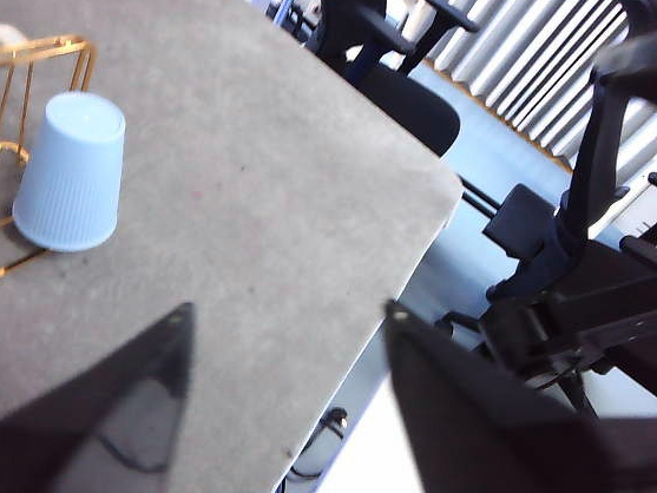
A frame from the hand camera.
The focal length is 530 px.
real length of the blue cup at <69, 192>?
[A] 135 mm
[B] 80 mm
A
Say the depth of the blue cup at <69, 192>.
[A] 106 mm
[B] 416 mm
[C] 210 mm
B
